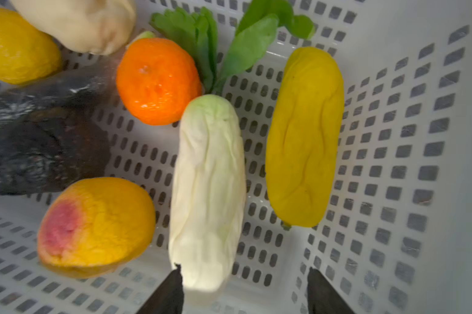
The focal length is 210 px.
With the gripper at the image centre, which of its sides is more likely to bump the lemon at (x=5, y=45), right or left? left
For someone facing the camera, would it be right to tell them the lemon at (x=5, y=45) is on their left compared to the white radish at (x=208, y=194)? no
